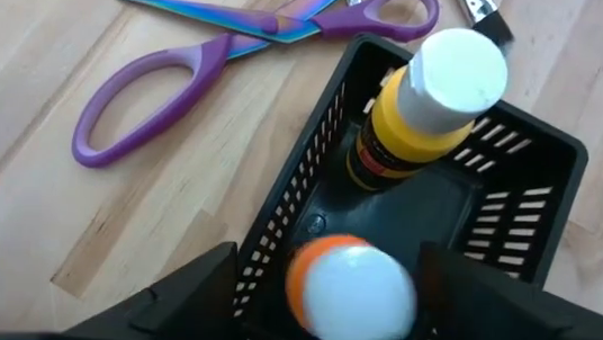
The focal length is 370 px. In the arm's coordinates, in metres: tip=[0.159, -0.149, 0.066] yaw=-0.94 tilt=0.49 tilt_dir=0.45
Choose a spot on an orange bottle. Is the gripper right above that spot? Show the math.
Orange bottle: at (350, 295)
Where the gripper would land: (330, 254)
Offset right in the image: about 0.001 m
Offset up in the image: about -0.009 m
Image right, in the arm's axes = (cos(yaw), sin(yaw)) = (cos(-0.94), sin(-0.94)) = (0.590, -0.808)
Image up, in the arm's axes = (-sin(yaw), cos(yaw)) = (0.808, 0.590)
Move = offset right * image right + offset up * image up = 0.001 * (0.590, -0.808) + (-0.009) * (0.808, 0.590) = (-0.007, -0.006) m
New position = tip + move = (0.159, -0.149) + (-0.007, -0.006) = (0.152, -0.155) m
Length of the move = sqrt((-0.007)^2 + (-0.006)^2) = 0.009 m
Lined up (within 0.02 m)? 0.009 < 0.02, so yes
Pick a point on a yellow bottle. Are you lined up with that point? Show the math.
Yellow bottle: at (422, 109)
Where the gripper would land: (330, 254)
Offset right in the image: about 0.026 m
Offset up in the image: about 0.042 m
Image right, in the arm's axes = (cos(yaw), sin(yaw)) = (cos(-0.94), sin(-0.94)) = (0.590, -0.808)
Image up, in the arm's axes = (-sin(yaw), cos(yaw)) = (0.808, 0.590)
Move = offset right * image right + offset up * image up = 0.026 * (0.590, -0.808) + 0.042 * (0.808, 0.590) = (0.049, 0.004) m
New position = tip + move = (0.159, -0.149) + (0.049, 0.004) = (0.208, -0.145) m
Length of the move = sqrt(0.049^2 + 0.004^2) = 0.049 m
Lined up (within 0.02 m)? 0.049 >= 0.02, so no
